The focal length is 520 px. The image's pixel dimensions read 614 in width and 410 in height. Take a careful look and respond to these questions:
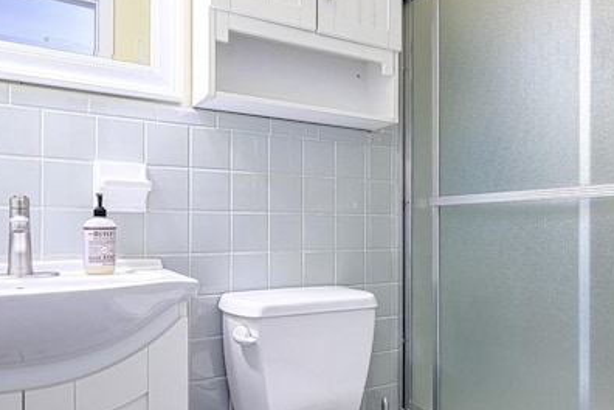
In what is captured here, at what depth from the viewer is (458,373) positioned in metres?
1.57

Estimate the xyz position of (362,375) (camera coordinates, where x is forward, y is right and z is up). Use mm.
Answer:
(1395, 153, -468)

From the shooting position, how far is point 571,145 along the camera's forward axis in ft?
4.04

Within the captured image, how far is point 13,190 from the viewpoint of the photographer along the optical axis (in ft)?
3.96

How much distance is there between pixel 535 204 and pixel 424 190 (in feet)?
1.45

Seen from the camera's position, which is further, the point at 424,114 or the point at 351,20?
the point at 424,114

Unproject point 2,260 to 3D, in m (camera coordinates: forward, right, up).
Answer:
(1.19, -0.68, -0.12)

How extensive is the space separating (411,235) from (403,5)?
808 mm

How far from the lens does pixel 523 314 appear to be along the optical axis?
1.36 metres

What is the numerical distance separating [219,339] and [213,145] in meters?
0.53

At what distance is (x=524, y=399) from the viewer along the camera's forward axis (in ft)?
4.41

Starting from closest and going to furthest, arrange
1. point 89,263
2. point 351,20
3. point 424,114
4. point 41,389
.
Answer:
point 41,389
point 89,263
point 351,20
point 424,114

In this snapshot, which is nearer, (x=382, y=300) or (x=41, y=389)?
(x=41, y=389)

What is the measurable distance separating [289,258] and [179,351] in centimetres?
57

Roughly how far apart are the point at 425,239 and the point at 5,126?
47.9 inches

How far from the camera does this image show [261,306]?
1251 millimetres

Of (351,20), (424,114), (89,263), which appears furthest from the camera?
(424,114)

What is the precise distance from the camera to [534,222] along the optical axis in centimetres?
133

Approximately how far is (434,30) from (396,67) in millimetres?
255

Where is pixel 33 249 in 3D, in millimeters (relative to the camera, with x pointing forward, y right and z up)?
(1213, -622, -103)

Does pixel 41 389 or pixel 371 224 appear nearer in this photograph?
pixel 41 389

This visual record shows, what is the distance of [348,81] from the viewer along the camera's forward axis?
1.66 metres

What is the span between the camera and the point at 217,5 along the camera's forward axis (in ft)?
4.26
